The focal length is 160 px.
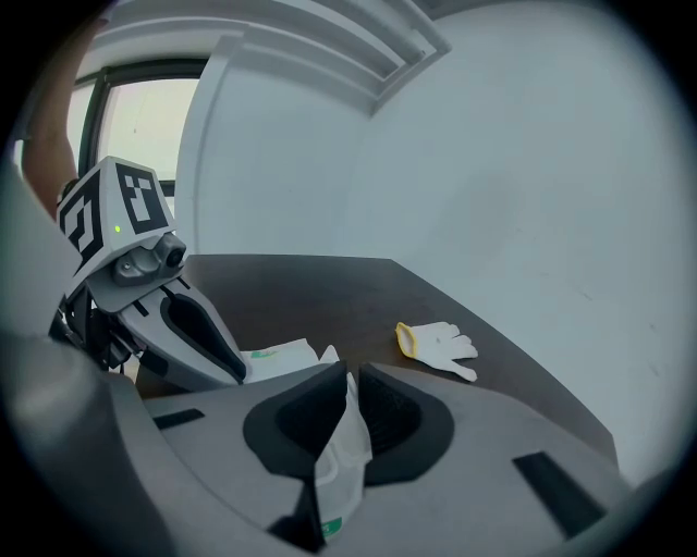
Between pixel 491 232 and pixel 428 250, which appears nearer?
pixel 491 232

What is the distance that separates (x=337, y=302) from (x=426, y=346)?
0.21 meters

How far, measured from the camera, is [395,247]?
0.81 metres

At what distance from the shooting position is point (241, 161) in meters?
0.69

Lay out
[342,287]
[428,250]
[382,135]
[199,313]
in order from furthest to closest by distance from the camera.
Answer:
[382,135]
[428,250]
[342,287]
[199,313]

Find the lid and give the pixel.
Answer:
(351, 435)

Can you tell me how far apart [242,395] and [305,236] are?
1.14 m

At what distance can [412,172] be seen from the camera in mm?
697

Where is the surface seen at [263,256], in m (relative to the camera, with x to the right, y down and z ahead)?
(-0.282, -0.079, 0.492)

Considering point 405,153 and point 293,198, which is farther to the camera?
point 293,198

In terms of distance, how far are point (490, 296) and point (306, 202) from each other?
3.571ft

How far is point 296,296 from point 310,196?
872mm

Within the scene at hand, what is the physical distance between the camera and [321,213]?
1078mm

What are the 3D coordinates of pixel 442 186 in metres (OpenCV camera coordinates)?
(0.387, -0.397, 0.586)

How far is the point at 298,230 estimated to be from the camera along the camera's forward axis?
1054 mm

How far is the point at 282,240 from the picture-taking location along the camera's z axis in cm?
103.1

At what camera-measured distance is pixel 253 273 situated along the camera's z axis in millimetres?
390

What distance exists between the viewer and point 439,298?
545mm
